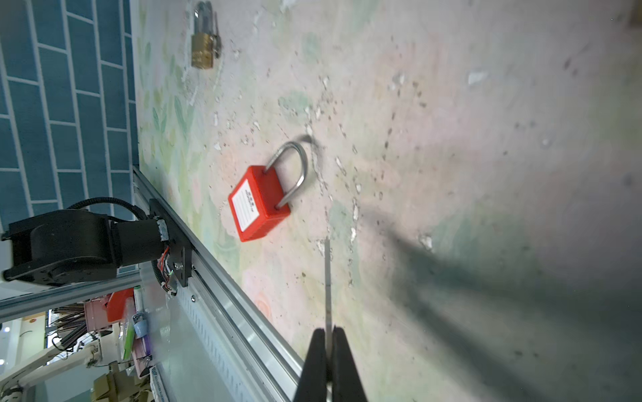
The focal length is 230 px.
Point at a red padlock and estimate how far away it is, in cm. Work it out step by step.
Location: (257, 200)
Edges: (248, 167), (289, 214)
Span in the image = √((289 − 248)² + (214 − 167)²) = 62 px
Physical span ≈ 4.2 cm
Distance from the camera = focal length × physical span / span in the image = 230 × 4.2 / 62 = 15.6 cm
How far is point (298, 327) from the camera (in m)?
0.171
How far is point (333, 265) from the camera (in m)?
0.141
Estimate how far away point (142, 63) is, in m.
0.408
